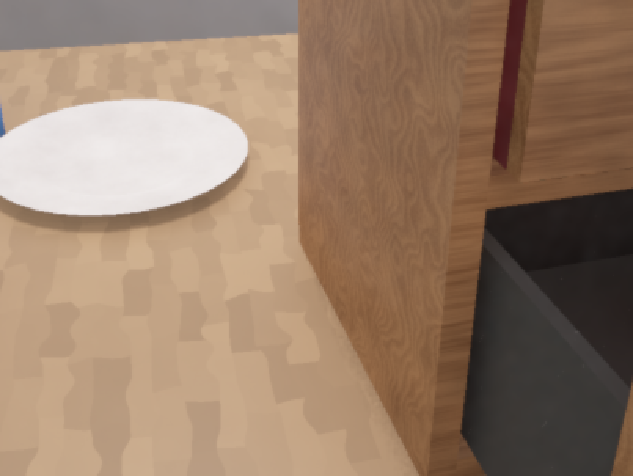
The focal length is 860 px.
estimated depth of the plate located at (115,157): 78.5cm
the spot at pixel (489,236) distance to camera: 42.1cm
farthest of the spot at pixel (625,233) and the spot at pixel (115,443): The spot at pixel (625,233)
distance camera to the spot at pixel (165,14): 125.8cm
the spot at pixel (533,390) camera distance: 38.8cm
